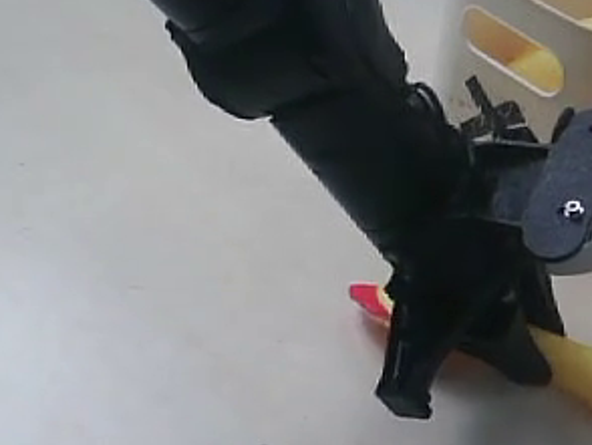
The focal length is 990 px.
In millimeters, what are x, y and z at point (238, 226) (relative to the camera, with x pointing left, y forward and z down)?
(35, 610, 3)

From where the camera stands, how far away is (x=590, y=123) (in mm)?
399

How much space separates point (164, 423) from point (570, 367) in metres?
0.206

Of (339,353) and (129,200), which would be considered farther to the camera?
(129,200)

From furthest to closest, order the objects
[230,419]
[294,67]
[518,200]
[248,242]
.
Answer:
[248,242]
[230,419]
[518,200]
[294,67]

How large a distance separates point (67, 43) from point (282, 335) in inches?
13.22

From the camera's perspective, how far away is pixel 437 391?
519 millimetres

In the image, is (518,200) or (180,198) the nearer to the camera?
(518,200)

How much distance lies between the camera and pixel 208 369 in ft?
1.698

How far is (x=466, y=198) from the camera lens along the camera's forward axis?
41.0 centimetres

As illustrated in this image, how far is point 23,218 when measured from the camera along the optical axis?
0.597m

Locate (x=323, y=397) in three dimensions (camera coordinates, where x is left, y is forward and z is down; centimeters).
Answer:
(-1.4, 51.0, 9.1)

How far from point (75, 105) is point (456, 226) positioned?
0.368 m

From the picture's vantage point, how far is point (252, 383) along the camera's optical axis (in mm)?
513

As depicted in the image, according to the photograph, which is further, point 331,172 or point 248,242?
point 248,242

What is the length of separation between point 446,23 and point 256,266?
19.7cm

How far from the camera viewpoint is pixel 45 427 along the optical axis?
0.479 metres

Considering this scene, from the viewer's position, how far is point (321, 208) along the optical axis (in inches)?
24.82

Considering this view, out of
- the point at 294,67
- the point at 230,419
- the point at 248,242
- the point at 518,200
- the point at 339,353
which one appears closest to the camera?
the point at 294,67

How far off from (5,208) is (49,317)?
0.323 feet

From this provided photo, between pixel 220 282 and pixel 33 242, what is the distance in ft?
0.375

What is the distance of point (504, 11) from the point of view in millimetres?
578

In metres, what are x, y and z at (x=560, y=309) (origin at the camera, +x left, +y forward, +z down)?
(-0.153, 0.575, 0.050)
